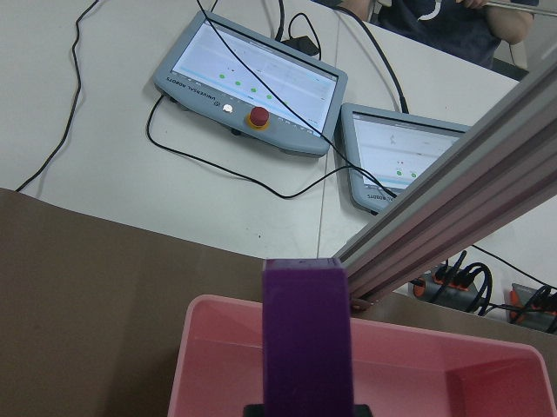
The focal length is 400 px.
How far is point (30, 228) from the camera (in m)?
0.387
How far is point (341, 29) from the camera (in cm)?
89.3
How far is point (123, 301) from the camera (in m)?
0.382
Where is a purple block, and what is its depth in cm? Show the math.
Pixel: (306, 308)
Edges: (263, 338), (350, 337)
Span in the image = sqrt((350 - 263)^2 + (338 - 337)^2) = 87 px
Physical span ≈ 2.9 cm
Distance from the camera = focal length * physical span / span in the image = 400 * 2.9 / 87 = 13.3 cm
